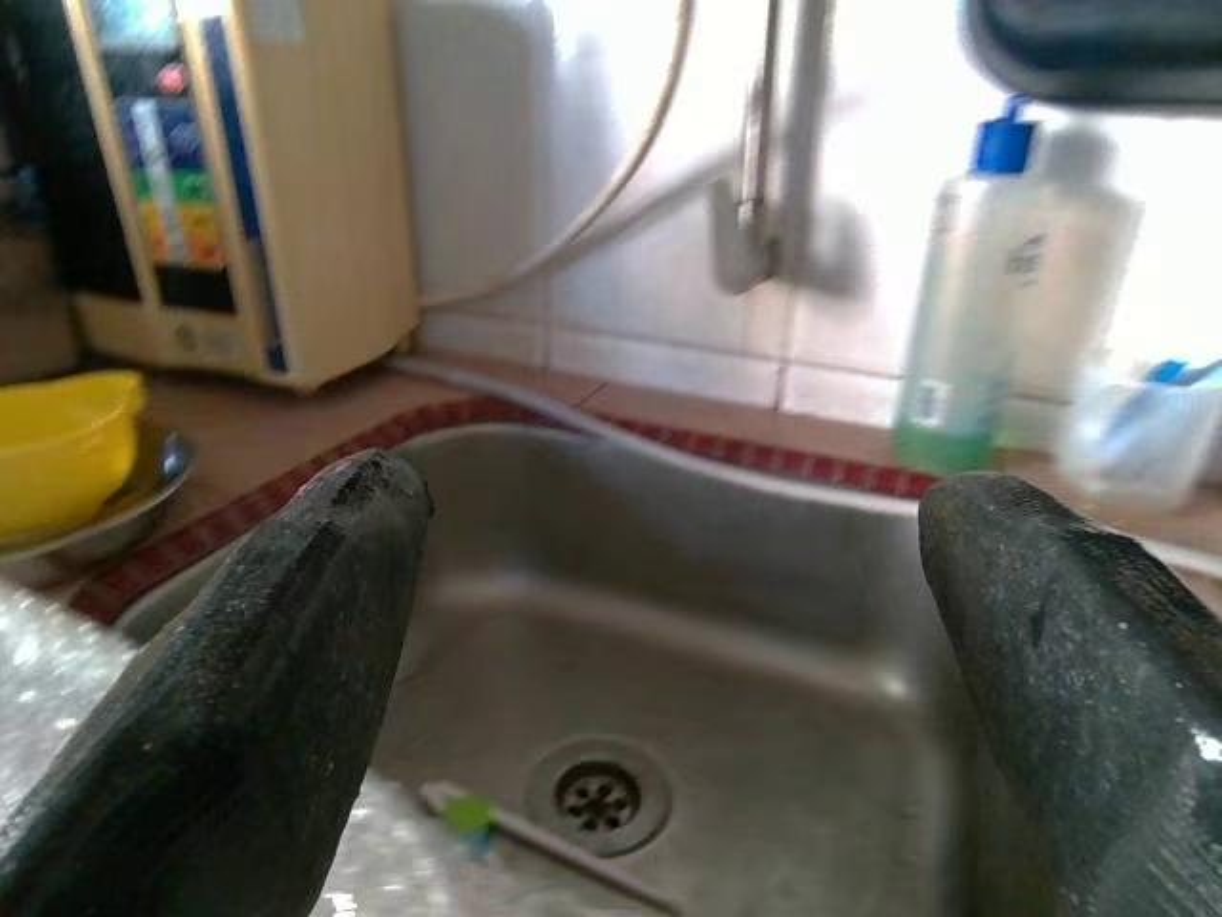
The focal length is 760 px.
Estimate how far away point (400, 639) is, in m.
0.09
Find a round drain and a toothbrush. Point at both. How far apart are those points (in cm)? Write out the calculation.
Round drain: at (596, 791), depth ≈ 46.3 cm
Toothbrush: at (440, 793), depth ≈ 44.3 cm
Difference in the image plane ≈ 9.2 cm
Depth difference = 46.3 − 44.3 = 2.0 cm
Total distance = √(difference in the image plane² + depth difference²) = √(9.2² + 2.0²) = 9.4 cm
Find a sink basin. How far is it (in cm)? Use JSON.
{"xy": [690, 669], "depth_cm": 53.8}
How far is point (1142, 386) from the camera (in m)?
0.40
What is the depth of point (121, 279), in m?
0.54
